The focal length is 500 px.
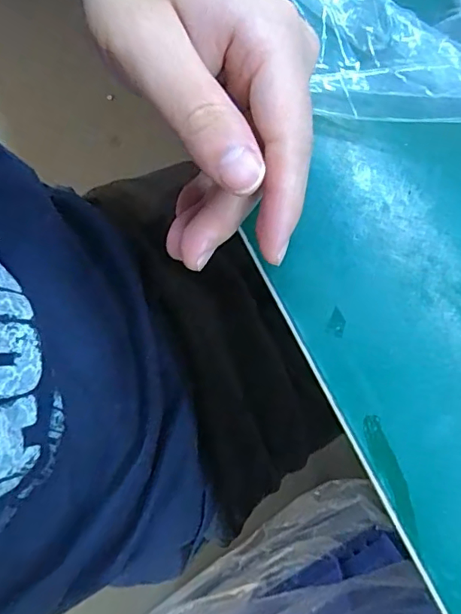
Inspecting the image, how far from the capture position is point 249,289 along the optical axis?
491 millimetres

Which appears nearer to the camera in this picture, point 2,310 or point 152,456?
point 2,310

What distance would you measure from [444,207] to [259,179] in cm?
10.1

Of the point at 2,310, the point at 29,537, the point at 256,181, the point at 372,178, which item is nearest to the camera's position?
the point at 256,181

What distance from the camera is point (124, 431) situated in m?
0.406

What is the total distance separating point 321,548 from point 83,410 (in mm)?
489

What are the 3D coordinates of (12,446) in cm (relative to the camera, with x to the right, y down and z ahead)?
(-11.2, 7.0, 30.0)

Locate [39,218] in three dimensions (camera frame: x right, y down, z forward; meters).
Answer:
(-0.142, -0.071, 0.402)

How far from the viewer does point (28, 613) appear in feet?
1.254

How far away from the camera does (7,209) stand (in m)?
0.376

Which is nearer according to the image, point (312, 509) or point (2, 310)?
point (2, 310)

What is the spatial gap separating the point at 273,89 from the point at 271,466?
422 millimetres

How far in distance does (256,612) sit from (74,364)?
39.7 cm

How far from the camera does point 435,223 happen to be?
0.209m

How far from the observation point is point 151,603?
0.936 metres

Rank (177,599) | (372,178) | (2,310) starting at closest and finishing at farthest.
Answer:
(372,178), (2,310), (177,599)

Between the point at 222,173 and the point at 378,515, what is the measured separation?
0.707 metres

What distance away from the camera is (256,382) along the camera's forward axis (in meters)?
0.479

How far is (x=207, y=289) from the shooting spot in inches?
19.01

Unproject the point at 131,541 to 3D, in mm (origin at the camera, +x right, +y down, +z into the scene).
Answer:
(-68, 168, 414)

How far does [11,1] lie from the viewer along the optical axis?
1.139 metres

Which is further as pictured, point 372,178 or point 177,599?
point 177,599

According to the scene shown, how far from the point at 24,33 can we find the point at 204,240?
1.279 meters
